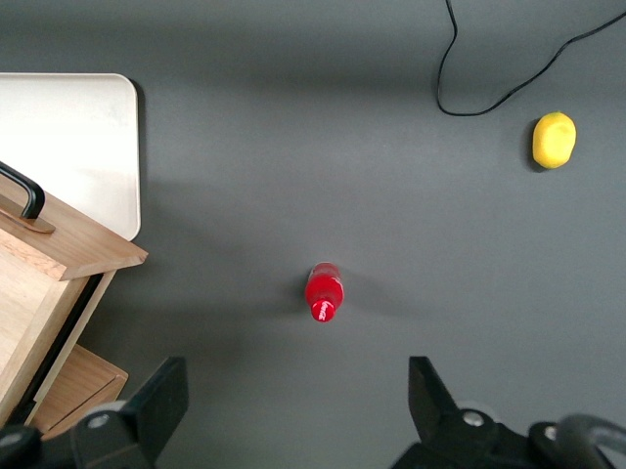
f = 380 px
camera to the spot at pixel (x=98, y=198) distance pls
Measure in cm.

60.9 cm

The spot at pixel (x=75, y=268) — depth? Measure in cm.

32.6 cm

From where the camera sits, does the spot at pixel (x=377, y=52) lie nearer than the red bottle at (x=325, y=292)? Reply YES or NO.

NO

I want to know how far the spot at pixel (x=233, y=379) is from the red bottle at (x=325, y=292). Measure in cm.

29.0 cm

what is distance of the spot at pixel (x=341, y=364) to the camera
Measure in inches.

24.7 in

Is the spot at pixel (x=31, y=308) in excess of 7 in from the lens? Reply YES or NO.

YES

